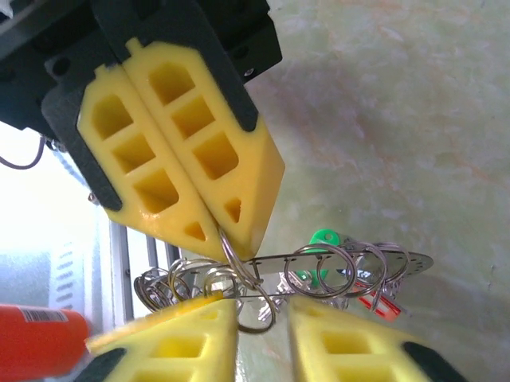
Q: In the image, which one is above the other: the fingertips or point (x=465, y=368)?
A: the fingertips
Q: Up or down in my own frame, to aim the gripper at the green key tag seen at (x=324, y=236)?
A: down
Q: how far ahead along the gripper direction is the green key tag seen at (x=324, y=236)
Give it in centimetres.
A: approx. 13.9 centimetres
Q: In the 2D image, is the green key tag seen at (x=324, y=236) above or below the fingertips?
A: above
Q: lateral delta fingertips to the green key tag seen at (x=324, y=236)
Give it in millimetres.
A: right 51 millimetres
